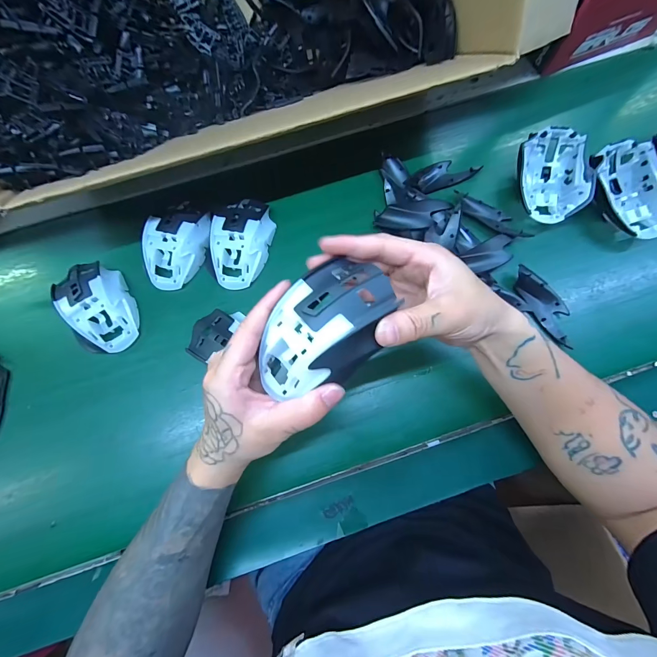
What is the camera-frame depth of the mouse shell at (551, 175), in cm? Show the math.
Edges: (554, 126), (554, 224)
True size parallel to the image plane ≈ 11.6 cm
Size in the image = 224 − 126 = 98 px
Focal length ≈ 310 px
Distance = focal length × true size / size in the image = 310 × 11.6 / 98 = 36.7 cm
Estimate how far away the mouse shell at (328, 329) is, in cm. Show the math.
Edges: (261, 384), (386, 275)
True size parallel to the image plane ≈ 11.5 cm
Size in the image = √((386 − 261)² + (384 − 275)²) = 166 px
Distance = focal length × true size / size in the image = 310 × 11.5 / 166 = 21.5 cm
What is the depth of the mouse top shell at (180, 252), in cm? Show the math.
Edges: (176, 206), (176, 290)
True size parallel to the image plane ≈ 9.9 cm
Size in the image = 290 − 206 = 84 px
Distance = focal length × true size / size in the image = 310 × 9.9 / 84 = 36.5 cm
